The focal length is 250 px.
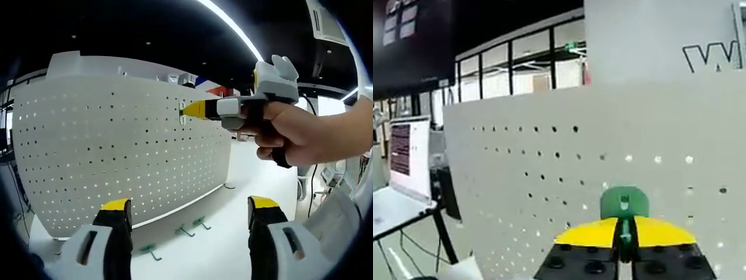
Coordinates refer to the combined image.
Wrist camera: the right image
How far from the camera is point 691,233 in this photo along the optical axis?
0.183 meters

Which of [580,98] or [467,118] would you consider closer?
[580,98]

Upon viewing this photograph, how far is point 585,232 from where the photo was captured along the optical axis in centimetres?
9.5

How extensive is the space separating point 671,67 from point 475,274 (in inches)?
100.88

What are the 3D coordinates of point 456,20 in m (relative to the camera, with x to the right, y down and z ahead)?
(-0.263, -0.267, 0.531)

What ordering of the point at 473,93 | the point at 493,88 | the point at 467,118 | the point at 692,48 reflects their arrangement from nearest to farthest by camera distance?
the point at 467,118 < the point at 692,48 < the point at 493,88 < the point at 473,93

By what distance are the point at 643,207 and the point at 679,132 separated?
0.083m

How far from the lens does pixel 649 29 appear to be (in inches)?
94.89

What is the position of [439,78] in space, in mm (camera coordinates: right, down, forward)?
(-285, -127, 535)

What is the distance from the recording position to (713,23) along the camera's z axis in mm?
2009

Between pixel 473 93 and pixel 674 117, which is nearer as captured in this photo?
pixel 674 117

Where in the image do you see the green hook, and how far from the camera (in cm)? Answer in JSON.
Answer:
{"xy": [624, 202], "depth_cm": 12.4}

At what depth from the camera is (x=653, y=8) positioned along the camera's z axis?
238.0 cm

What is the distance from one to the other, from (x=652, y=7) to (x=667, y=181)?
2.809m

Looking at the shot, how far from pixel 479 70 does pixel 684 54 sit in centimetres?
415.2

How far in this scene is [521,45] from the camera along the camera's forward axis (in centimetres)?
429.6

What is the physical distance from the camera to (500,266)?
15.42 inches

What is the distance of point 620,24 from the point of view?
254.2 cm
